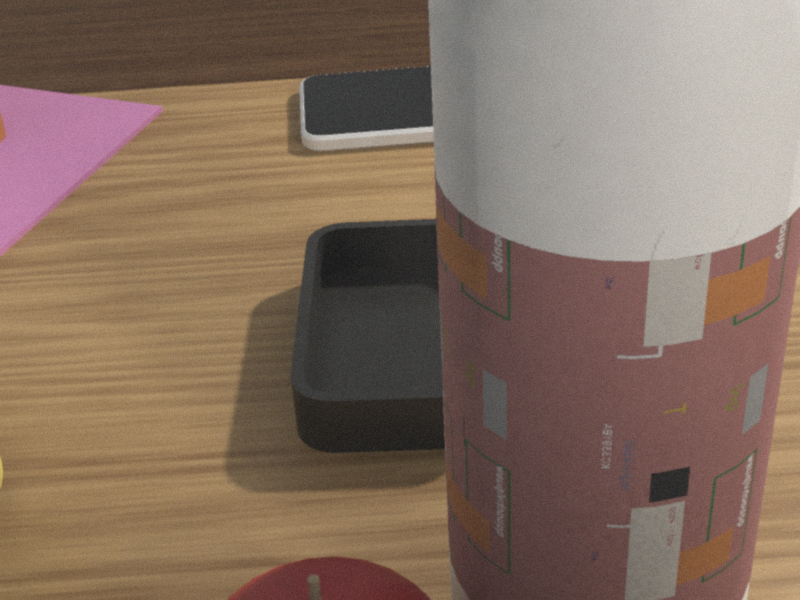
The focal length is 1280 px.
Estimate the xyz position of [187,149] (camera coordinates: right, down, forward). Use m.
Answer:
(-0.099, -0.070, 0.599)

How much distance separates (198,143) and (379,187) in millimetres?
99

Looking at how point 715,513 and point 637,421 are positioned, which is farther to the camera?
point 715,513

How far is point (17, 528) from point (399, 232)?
180 millimetres

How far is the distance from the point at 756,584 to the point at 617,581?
102 mm

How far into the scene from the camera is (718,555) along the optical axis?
28.5 centimetres

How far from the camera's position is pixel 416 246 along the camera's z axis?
49.7 centimetres

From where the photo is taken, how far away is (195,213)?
1.805 feet

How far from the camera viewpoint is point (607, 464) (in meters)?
0.26

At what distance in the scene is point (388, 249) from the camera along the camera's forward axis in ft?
1.63

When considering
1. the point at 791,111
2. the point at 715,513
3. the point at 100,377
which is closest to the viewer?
the point at 791,111

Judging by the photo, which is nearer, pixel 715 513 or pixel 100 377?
pixel 715 513

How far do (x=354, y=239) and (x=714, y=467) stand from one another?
0.820ft

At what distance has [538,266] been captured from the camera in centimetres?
24.0

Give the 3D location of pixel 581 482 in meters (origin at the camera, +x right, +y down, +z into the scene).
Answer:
(0.038, 0.038, 0.266)

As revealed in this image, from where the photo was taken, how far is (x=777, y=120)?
224 millimetres

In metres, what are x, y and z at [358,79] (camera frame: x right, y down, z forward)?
(-0.020, -0.109, 0.633)

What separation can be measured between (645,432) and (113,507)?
20.6 cm

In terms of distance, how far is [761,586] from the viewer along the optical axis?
0.36 meters

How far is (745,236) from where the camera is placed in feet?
0.77

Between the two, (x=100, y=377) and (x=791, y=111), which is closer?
(x=791, y=111)

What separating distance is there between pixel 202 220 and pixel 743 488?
31.9cm

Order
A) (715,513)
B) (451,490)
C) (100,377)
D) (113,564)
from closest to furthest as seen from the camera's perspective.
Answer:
1. (715,513)
2. (451,490)
3. (113,564)
4. (100,377)
